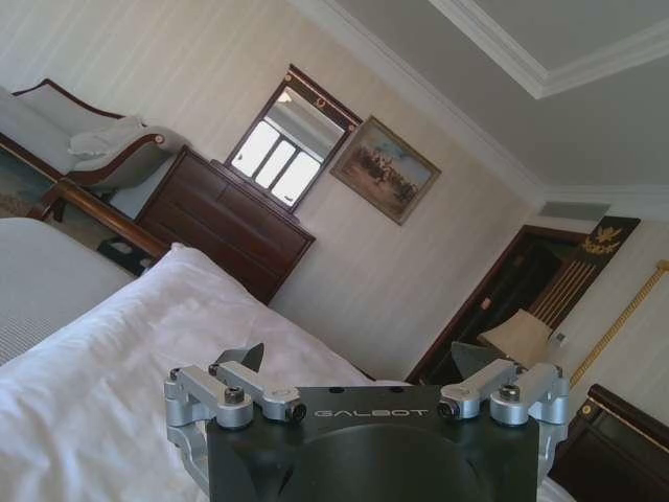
What depth would a depth sensor at the camera report for pixel [618, 462]?
A. 1.0 m B. 1.9 m
B
What distance separates pixel [409, 290] from the camera?
A. 3.8 m B. 1.9 m
A
Depth to pixel [445, 109], please.
A. 5.4 m B. 3.5 m C. 8.3 m
B
Along the viewing direction, how far away is pixel [227, 202]?
A. 1.6 m B. 3.0 m
B
From the camera's point of view, which is nearer: pixel [331, 356] or pixel [638, 58]?
A. pixel [331, 356] B. pixel [638, 58]
A
what is distance of pixel [485, 329] to the camera
A. 3.6 m B. 0.8 m C. 7.9 m D. 1.7 m
A
Give me the direct distance from pixel [227, 202] to pixel [331, 356].
A. 1.7 m B. 0.8 m C. 0.4 m
A
